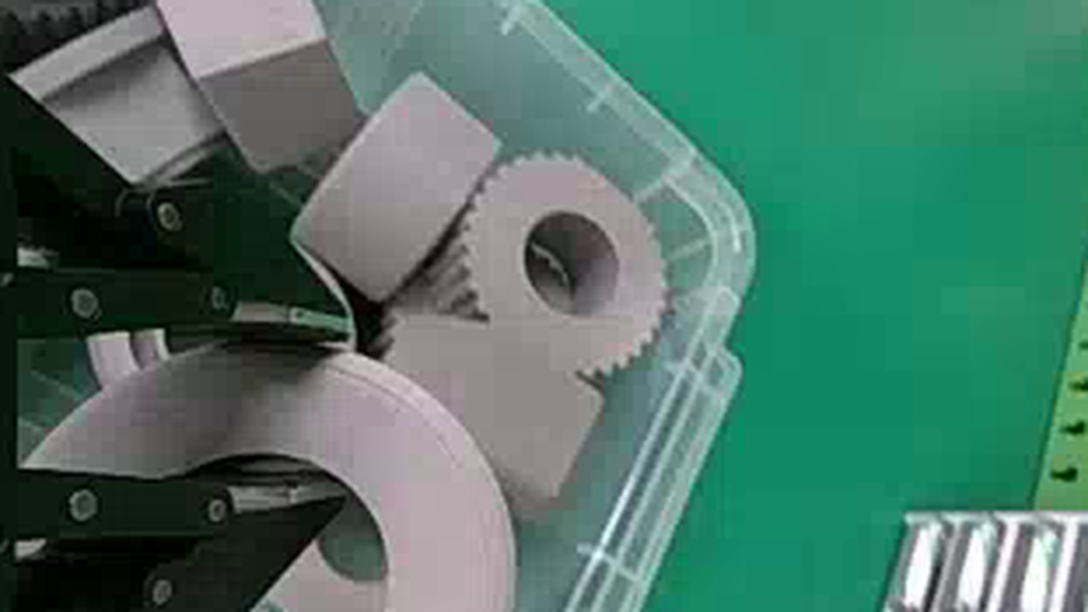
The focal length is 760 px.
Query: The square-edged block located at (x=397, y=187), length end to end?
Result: 3.6 inches
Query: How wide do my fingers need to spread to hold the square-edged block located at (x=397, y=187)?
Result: 2.0 inches
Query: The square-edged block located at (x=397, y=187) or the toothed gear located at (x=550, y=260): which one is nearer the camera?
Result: the square-edged block
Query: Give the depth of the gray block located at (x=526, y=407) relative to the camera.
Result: 11.3 inches
